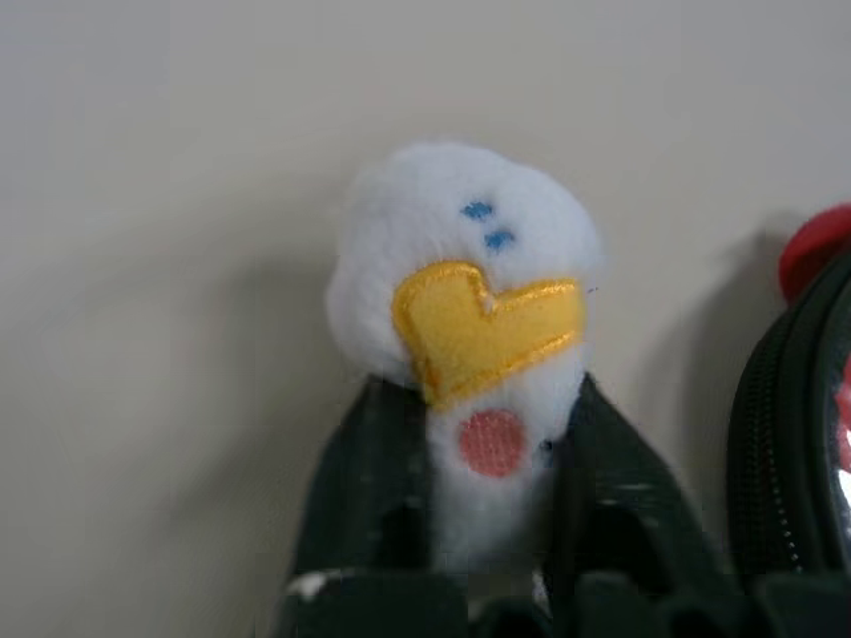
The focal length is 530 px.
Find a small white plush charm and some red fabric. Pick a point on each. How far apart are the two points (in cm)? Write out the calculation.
Small white plush charm: at (462, 282), depth ≈ 7.0 cm
Red fabric: at (492, 441), depth ≈ 6.7 cm
Gap across the image ≈ 2.1 cm
Depth gap = 7.0 − 6.7 = 0.3 cm
Distance = √(gap across the image² + depth gap²) = √(2.1² + 0.3²) = 2.1 cm
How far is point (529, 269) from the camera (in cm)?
7.2
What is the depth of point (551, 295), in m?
0.07
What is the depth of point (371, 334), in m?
0.07
